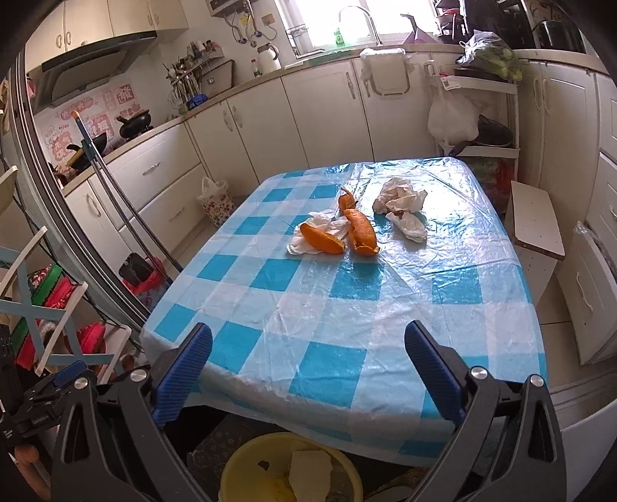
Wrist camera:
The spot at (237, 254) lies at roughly 37.3 centimeters from the camera.
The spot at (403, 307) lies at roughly 21.9 centimeters from the camera.
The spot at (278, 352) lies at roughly 21.9 centimeters from the camera.
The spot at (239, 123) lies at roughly 119.7 centimeters from the camera.
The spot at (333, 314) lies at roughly 23.8 centimeters from the camera.
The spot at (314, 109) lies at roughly 103.9 centimeters from the camera.
